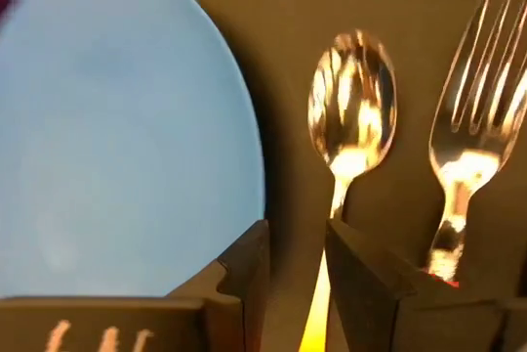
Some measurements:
For someone standing behind the camera and facing the same way, is the spoon located at <351, 108> to their left or right of the fork located at <479, 108>?
=> left
Relative to the gripper, which way, left or right in the camera view, is the fork located at <479, 108>'s sideways misalignment?
=> right
